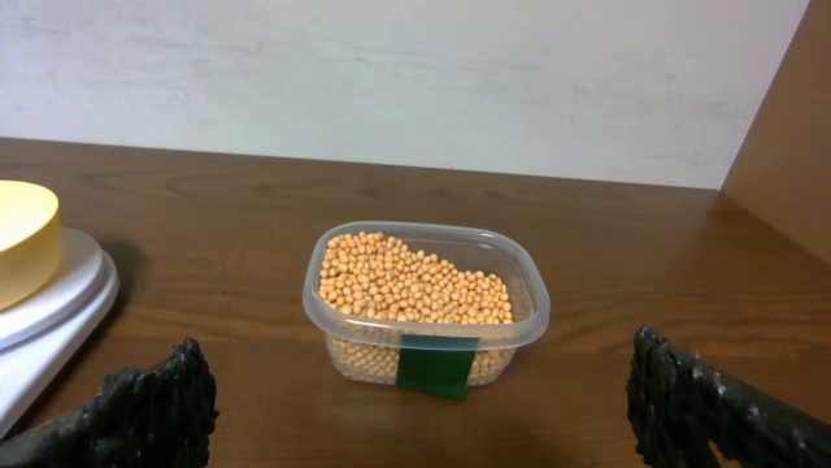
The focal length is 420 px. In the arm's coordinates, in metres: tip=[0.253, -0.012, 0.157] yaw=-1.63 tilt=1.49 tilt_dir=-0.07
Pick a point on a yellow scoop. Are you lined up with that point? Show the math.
Yellow scoop: pixel (30, 222)
Spot straight below the gripper: below the image
Offset right in the image ≈ -0.254 m
Offset up in the image ≈ 0.183 m
Image right, in the arm's axes = (cos(yaw), sin(yaw)) = (cos(-1.63), sin(-1.63)) = (-0.059, -0.998)
Image up, in the arm's axes = (-sin(yaw), cos(yaw)) = (0.998, -0.059)
Move = offset right · image right + offset up · image up = -0.254 · (-0.059, -0.998) + 0.183 · (0.998, -0.059) = (0.198, 0.243) m
Goal = tip + move = (0.253, -0.012) + (0.198, 0.243) = (0.451, 0.231) m
Length of the move = √(0.198² + 0.243²) = 0.313 m
Lined up (within 0.02 m)? 0.313 ≥ 0.02, so no
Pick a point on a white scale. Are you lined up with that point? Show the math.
White scale: pixel (47, 324)
Spot straight below the gripper: below the image
Offset right in the image ≈ -0.225 m
Offset up in the image ≈ 0.138 m
Image right, in the arm's axes = (cos(yaw), sin(yaw)) = (cos(-1.63), sin(-1.63)) = (-0.059, -0.998)
Image up, in the arm's axes = (-sin(yaw), cos(yaw)) = (0.998, -0.059)
Move = offset right · image right + offset up · image up = -0.225 · (-0.059, -0.998) + 0.138 · (0.998, -0.059) = (0.151, 0.216) m
Goal = tip + move = (0.253, -0.012) + (0.151, 0.216) = (0.404, 0.204) m
Length of the move = √(0.151² + 0.216²) = 0.264 m
Lined up (within 0.02 m)? 0.264 ≥ 0.02, so no
